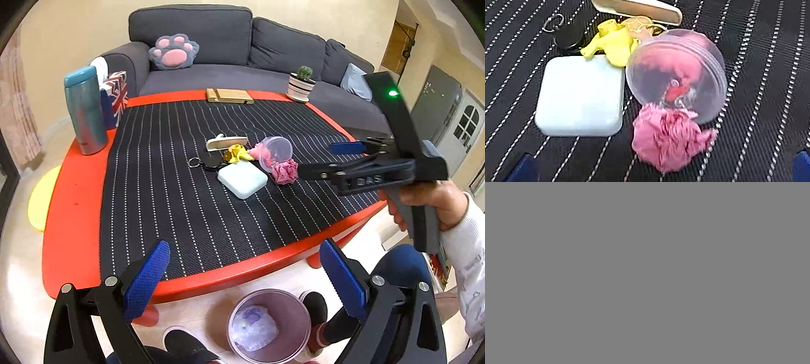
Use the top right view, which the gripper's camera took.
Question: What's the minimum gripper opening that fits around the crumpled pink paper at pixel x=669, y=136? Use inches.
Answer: Best guess: 1.5 in.

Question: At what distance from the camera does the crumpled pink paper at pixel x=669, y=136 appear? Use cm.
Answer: Close to 15.7 cm.

